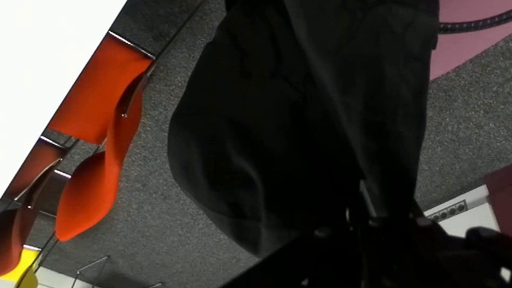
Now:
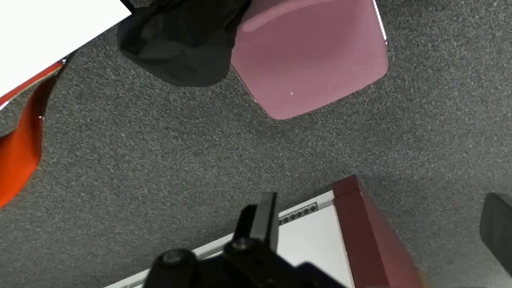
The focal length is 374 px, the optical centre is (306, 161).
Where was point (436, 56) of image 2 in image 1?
out of view
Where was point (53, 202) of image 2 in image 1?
[196, 209]
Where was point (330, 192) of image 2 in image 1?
[482, 187]
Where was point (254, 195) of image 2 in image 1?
hidden
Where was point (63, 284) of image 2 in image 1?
[216, 285]
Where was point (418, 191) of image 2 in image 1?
out of view
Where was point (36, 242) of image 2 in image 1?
[189, 246]
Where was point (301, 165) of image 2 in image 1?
[440, 156]
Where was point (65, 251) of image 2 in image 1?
[213, 254]
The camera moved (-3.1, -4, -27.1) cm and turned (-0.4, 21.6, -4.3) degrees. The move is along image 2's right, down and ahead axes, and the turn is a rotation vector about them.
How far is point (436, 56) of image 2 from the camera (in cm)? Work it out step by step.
Same point in image 1: out of view, so can't triangulate
Estimated depth ≈ 171.2 cm
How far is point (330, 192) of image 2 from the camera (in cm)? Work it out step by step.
Same point in image 1: (482, 187)
Lens distortion: small
Without the rotation = (482, 187) rotated by (0.4, -21.6, 4.3) degrees = (328, 189)
Disparity in y = 189 - 192 = -3 px, too small to triangulate
Estimated depth ≈ 232.1 cm
